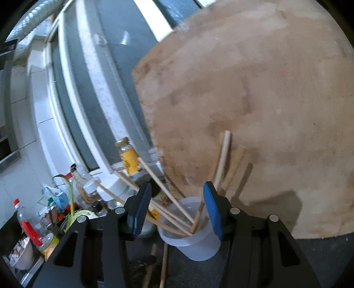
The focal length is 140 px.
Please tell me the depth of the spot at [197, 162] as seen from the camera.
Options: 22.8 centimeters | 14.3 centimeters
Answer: 22.8 centimeters
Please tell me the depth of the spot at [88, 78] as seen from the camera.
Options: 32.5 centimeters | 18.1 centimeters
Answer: 32.5 centimeters
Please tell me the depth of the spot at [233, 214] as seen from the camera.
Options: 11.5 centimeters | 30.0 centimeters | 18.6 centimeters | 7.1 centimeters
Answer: 7.1 centimeters
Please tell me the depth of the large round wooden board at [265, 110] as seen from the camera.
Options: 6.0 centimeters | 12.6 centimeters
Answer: 12.6 centimeters
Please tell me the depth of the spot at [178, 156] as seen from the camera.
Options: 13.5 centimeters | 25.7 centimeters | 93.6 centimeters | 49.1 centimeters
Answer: 25.7 centimeters
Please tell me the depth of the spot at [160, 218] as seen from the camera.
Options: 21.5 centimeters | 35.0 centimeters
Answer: 21.5 centimeters
